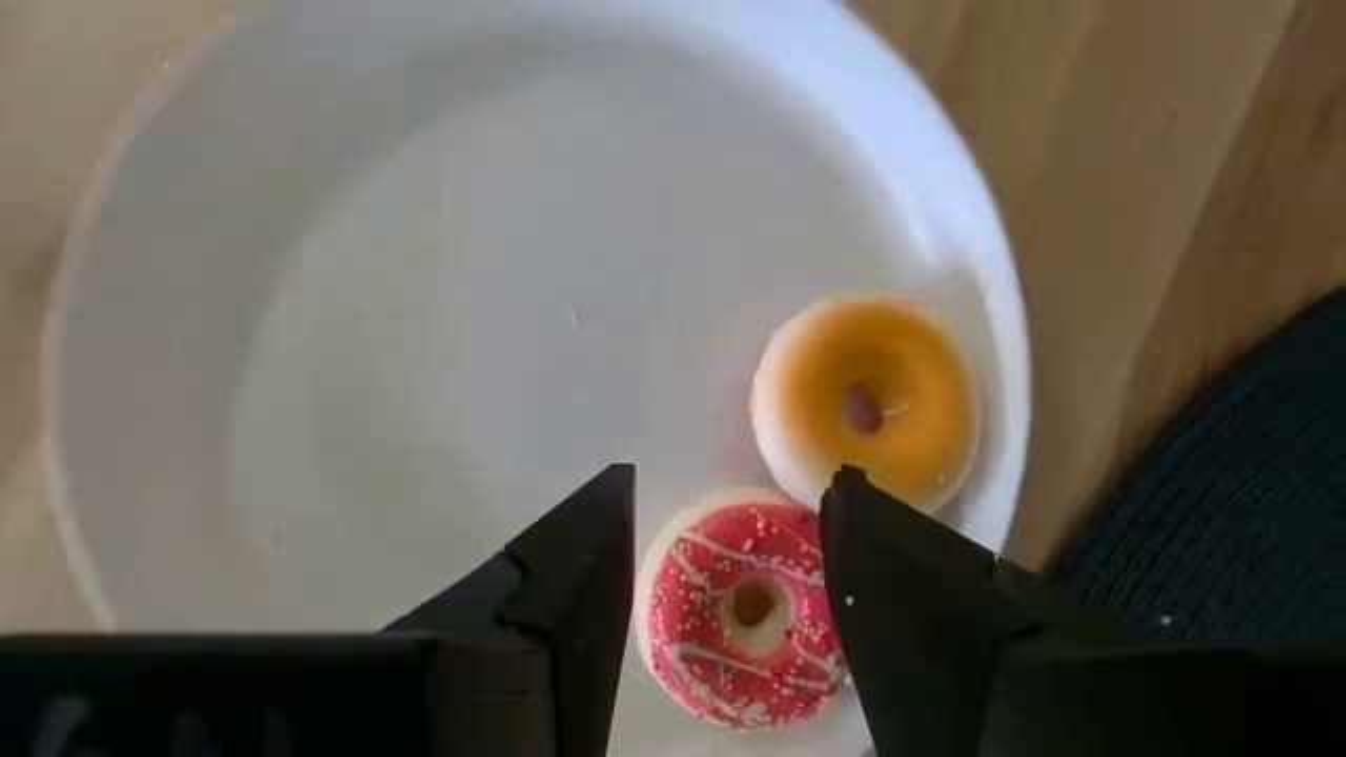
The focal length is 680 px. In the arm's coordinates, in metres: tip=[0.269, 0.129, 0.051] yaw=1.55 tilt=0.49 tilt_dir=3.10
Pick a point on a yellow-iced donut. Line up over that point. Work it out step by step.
Yellow-iced donut: pixel (867, 402)
Spot straight below the gripper: (722, 498)
Error right in the image ≈ 0.032 m
Error up in the image ≈ 0.021 m
Image right, in the arm's axes = (cos(yaw), sin(yaw)) = (cos(1.55), sin(1.55)) = (0.021, 1.000)
Image up, in the arm's axes = (-sin(yaw), cos(yaw)) = (-1.000, 0.021)
Move = error right × image right + error up × image up = 0.032 × (0.021, 1.000) + 0.021 × (-1.000, 0.021) = (-0.020, 0.032) m
New position = tip + move = (0.269, 0.129) + (-0.020, 0.032) = (0.249, 0.161) m
Length of the move = √((-0.020)² + 0.032²) = 0.038 m
Lined up already (within 0.02 m)? 0.038 ≥ 0.02, so no
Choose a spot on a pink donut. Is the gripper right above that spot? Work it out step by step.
Pink donut: pixel (737, 633)
Spot straight below the gripper: (722, 498)
Error right in the image ≈ 0.003 m
Error up in the image ≈ -0.029 m
Image right, in the arm's axes = (cos(yaw), sin(yaw)) = (cos(1.55), sin(1.55)) = (0.021, 1.000)
Image up, in the arm's axes = (-sin(yaw), cos(yaw)) = (-1.000, 0.021)
Move = error right × image right + error up × image up = 0.003 × (0.021, 1.000) + (-0.029) × (-1.000, 0.021) = (0.029, 0.002) m
New position = tip + move = (0.269, 0.129) + (0.029, 0.002) = (0.298, 0.131) m
Length of the move = √(0.029² + 0.002²) = 0.029 m
Lined up (within 0.02 m)? 0.029 ≥ 0.02, so no
